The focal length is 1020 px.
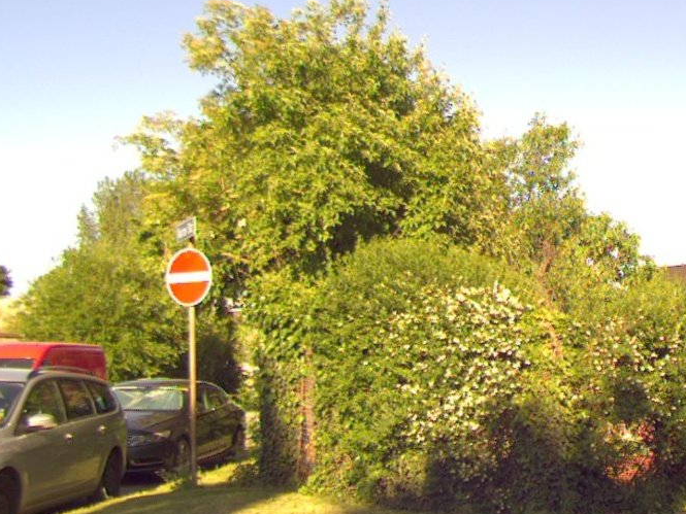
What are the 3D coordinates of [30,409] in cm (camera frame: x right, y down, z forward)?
(-290, 141, 1027)

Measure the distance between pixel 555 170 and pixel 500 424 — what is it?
9.98 meters

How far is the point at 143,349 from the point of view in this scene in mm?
39662

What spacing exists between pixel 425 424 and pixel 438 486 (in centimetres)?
57

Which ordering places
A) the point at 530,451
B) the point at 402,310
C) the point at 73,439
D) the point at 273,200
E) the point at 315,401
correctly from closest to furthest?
the point at 530,451 → the point at 402,310 → the point at 315,401 → the point at 73,439 → the point at 273,200

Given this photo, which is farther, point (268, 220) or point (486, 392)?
point (268, 220)

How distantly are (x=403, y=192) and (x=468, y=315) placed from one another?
178 inches

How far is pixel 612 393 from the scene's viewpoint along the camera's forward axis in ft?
29.7

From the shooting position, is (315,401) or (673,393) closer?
(673,393)

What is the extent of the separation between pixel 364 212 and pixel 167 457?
177 inches

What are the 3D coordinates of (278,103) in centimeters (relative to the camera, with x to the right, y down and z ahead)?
(-77, -187, 1358)

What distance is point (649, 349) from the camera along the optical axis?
31.2 ft

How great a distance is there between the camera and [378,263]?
32.4 feet

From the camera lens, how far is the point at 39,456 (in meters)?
10.5

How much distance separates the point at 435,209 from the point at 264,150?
231 cm

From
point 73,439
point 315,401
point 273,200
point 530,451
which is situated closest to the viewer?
point 530,451

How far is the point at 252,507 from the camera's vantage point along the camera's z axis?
9.01 m

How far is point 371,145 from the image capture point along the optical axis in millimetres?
12925

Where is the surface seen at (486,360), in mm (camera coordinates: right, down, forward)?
(1304, 892, 9148)

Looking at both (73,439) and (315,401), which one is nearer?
(315,401)

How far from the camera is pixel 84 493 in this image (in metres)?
11.6

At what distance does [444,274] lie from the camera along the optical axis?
30.5 ft

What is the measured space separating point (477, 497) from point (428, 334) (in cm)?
150
